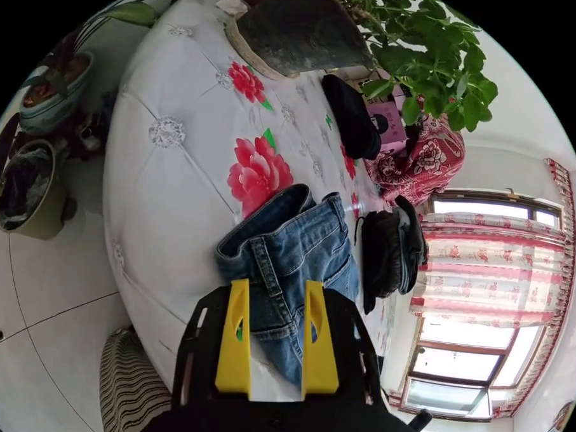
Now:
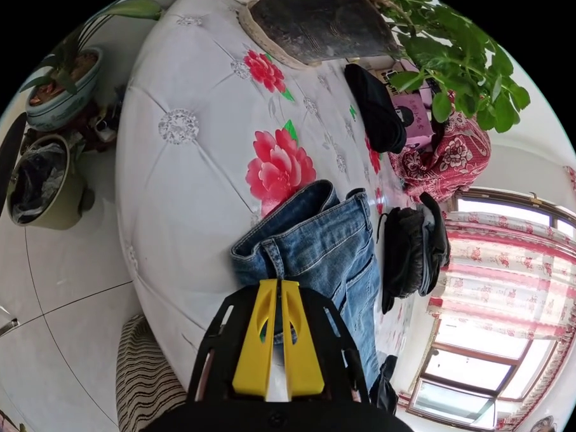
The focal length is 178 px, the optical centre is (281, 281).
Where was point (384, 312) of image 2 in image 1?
[366, 312]
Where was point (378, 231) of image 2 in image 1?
[356, 234]
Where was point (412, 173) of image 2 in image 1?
[387, 178]
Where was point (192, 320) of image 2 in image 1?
[177, 317]
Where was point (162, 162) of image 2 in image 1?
[151, 165]
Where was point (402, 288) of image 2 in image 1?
[382, 288]
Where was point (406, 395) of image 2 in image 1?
[396, 394]
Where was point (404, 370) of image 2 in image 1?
[392, 370]
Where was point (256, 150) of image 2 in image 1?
[237, 156]
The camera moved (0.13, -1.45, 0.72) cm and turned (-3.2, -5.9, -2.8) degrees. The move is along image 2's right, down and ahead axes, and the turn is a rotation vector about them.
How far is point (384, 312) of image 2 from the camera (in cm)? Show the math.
Match in image 1: (366, 312)
Lens distortion: too large to triangulate
Estimated depth ≈ 71.6 cm
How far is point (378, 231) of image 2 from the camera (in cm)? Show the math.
Match in image 1: (356, 234)
Lens distortion: too large to triangulate
Estimated depth ≈ 52.3 cm
